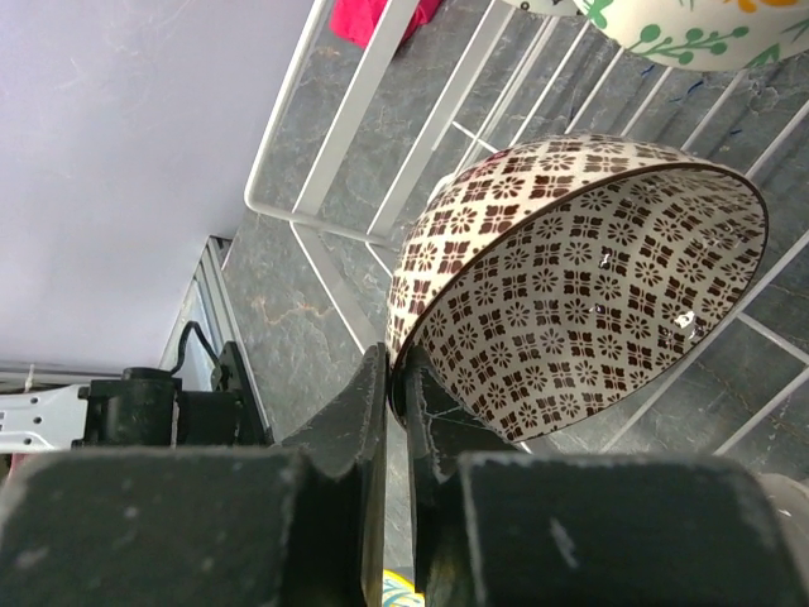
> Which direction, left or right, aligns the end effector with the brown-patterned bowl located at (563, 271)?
right
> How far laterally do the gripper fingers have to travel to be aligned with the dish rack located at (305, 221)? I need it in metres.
0.053 m left
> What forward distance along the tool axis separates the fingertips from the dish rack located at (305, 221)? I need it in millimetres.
129 mm
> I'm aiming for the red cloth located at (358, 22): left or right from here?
left
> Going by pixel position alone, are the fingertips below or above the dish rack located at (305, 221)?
below
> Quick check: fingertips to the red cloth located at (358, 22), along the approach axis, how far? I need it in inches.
16.0 in
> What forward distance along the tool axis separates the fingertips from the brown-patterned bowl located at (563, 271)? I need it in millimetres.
41 mm
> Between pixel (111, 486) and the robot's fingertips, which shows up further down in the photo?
pixel (111, 486)
